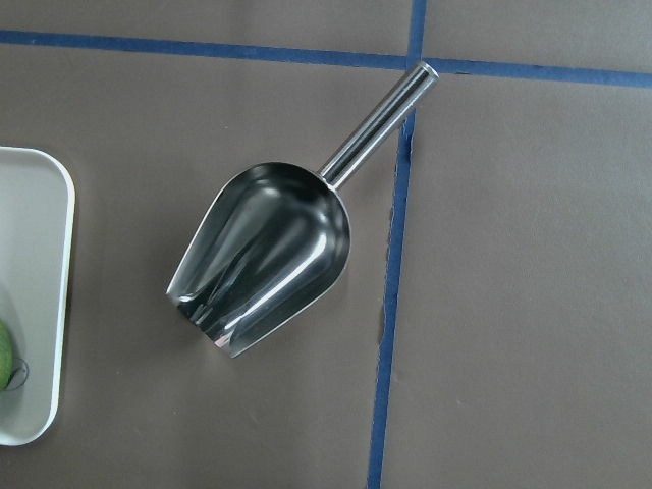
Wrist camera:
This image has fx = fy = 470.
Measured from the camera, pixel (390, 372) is 36 cm away.
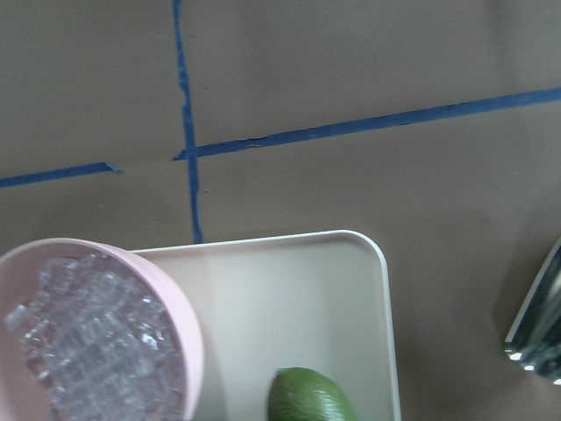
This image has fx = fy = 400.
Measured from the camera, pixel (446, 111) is 33 cm away.
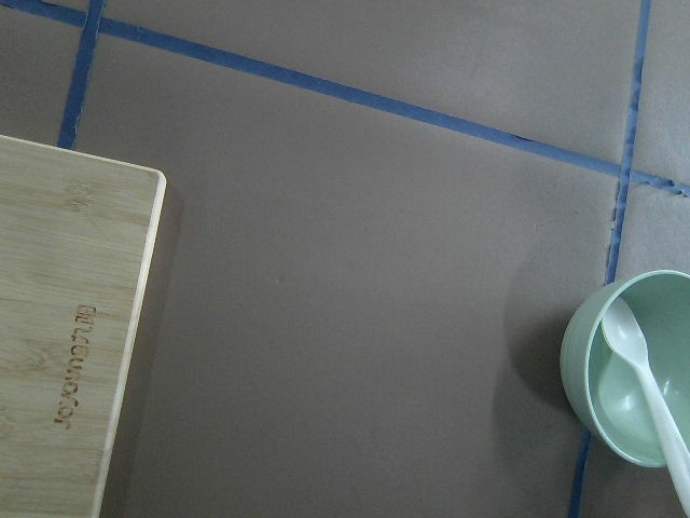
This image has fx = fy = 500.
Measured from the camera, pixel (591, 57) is 40 cm away.
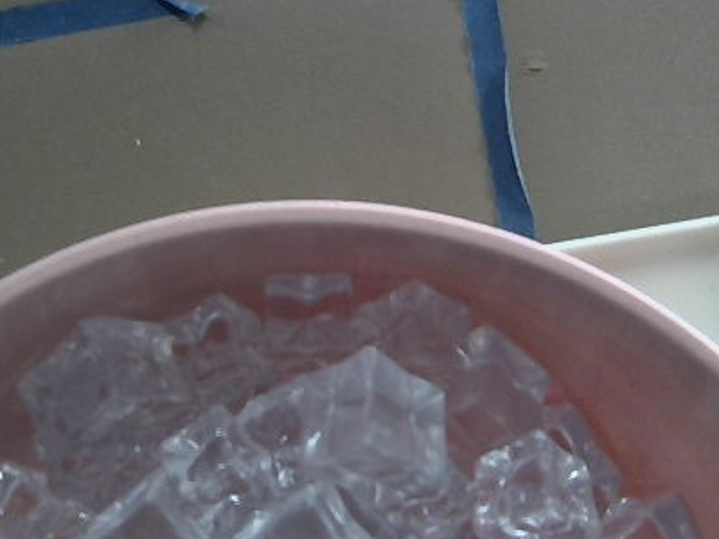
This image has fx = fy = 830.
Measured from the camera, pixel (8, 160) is 24 cm away.
